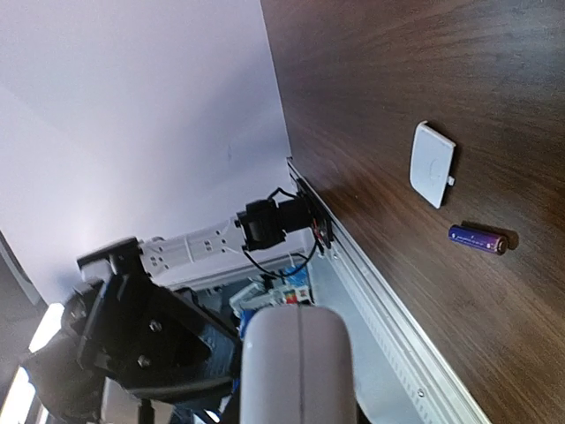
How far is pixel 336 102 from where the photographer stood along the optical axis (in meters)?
0.315

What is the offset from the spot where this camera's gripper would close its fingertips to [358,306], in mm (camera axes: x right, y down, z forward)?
(110, 96, 349)

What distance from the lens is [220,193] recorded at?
740 mm

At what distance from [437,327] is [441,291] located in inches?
1.55

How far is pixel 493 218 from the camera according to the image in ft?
0.438

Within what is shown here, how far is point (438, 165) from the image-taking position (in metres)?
0.165

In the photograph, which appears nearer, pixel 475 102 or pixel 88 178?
pixel 475 102

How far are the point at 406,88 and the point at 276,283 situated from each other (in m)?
1.346

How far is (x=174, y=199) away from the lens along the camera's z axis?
0.722 m

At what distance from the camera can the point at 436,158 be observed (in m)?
0.165

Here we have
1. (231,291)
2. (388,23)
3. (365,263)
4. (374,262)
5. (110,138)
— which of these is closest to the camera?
(388,23)

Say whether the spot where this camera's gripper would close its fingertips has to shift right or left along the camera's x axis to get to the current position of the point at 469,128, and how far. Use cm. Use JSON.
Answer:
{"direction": "right", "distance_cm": 9.5}

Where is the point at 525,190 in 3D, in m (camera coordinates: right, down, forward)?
(0.109, -0.009, 0.107)

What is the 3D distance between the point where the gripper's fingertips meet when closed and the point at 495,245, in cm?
11.5

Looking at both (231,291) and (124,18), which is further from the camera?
(231,291)

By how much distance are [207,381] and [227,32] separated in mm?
659

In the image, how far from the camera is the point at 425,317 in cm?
23.8

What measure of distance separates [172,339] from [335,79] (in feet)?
0.934

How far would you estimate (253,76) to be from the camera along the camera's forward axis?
2.054 ft

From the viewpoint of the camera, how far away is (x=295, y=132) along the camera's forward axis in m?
0.585

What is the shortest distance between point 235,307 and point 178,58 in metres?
1.217

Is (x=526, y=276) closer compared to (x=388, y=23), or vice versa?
(x=526, y=276)

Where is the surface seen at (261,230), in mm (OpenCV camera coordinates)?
(-45, 36, 538)

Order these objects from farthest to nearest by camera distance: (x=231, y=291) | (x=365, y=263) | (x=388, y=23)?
(x=231, y=291), (x=365, y=263), (x=388, y=23)

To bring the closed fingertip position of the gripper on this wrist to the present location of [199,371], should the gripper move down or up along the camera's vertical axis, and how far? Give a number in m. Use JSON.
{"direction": "down", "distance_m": 0.019}

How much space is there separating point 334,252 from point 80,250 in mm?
719

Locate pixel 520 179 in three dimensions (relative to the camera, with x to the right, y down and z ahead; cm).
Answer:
(10.8, -1.4, 10.8)
